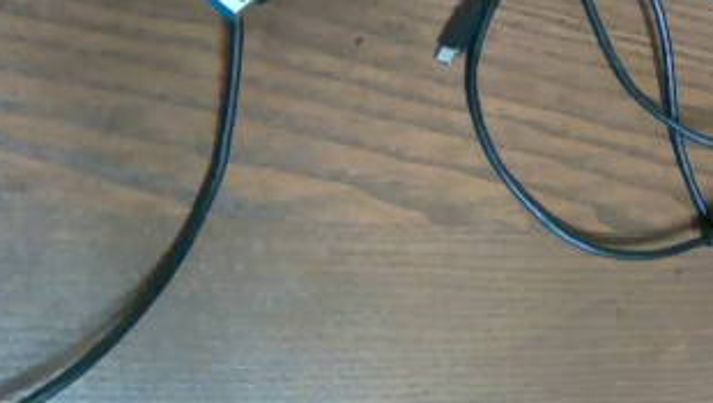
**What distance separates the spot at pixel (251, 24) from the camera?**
I'd say 287 mm.

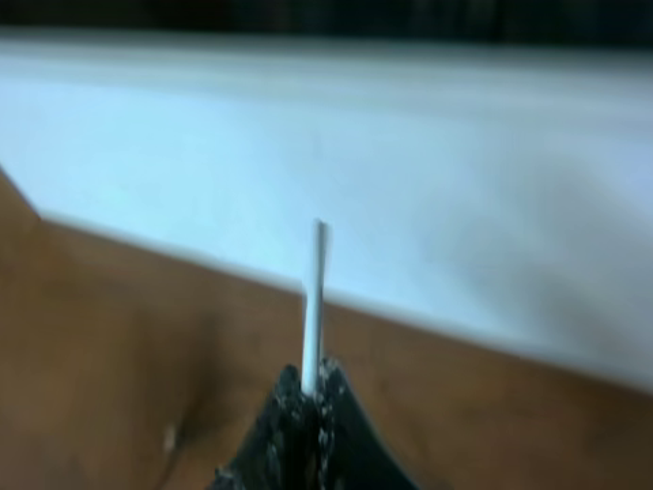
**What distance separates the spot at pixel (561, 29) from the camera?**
I'd say 370 mm.

